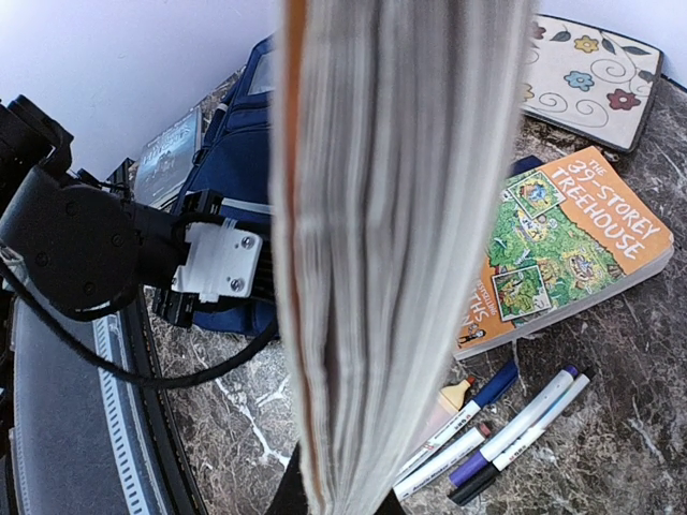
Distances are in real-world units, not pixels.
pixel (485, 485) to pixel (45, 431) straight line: 670 mm.
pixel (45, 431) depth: 454 mm.
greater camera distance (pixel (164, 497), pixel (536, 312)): Pixel (536, 312).
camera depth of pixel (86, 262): 147 mm.
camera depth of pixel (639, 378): 200 mm.
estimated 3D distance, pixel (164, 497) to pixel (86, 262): 117 mm.
